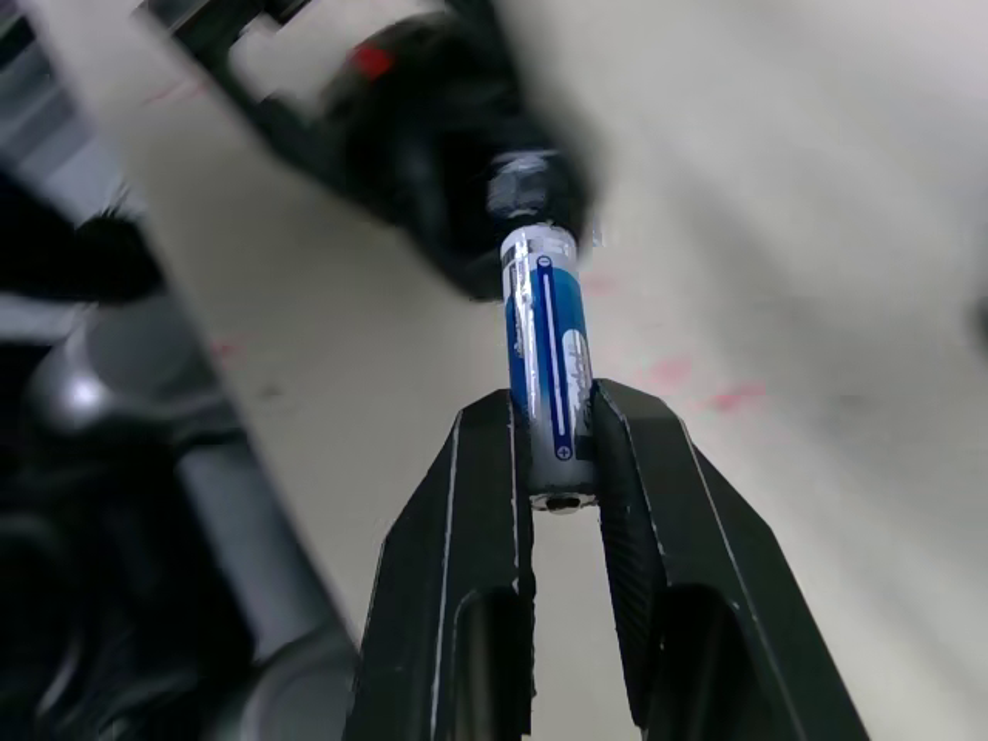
The battery lies at roughly ten centimetres from the camera.
